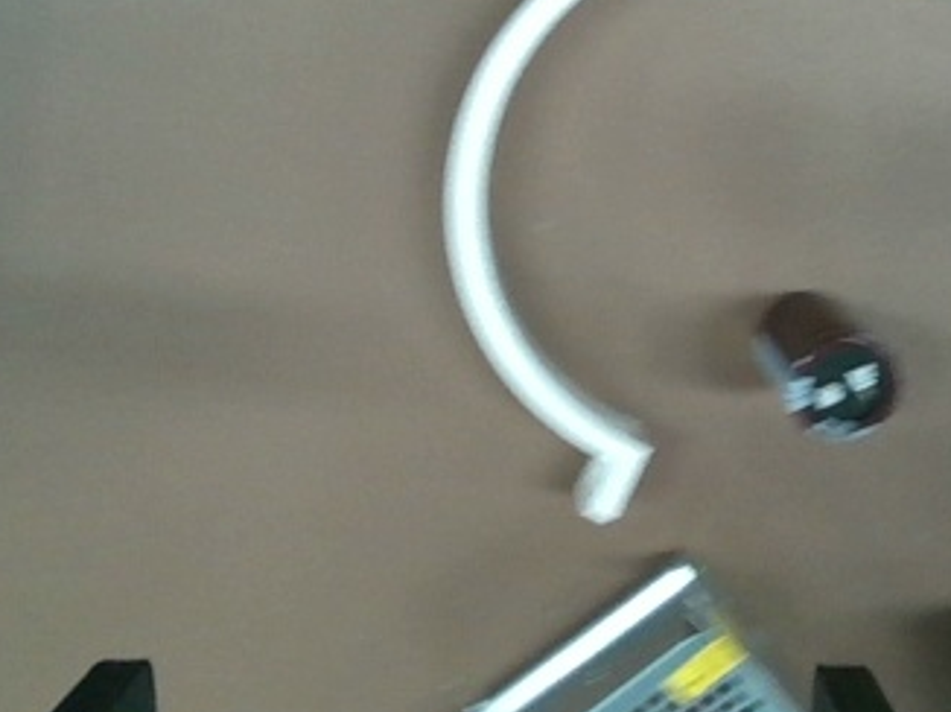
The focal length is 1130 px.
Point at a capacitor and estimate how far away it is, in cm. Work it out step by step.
Location: (832, 374)
Opposite edges: (785, 405), (859, 330)
Apparent span = √((859 - 785)² + (405 - 330)²) = 105 px
Real span ≈ 2.7 cm
Distance from the camera = focal length · real span / apparent span = 1130 · 2.7 / 105 = 29.1 cm
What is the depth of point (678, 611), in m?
0.34
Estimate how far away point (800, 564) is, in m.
0.36
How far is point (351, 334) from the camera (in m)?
0.34
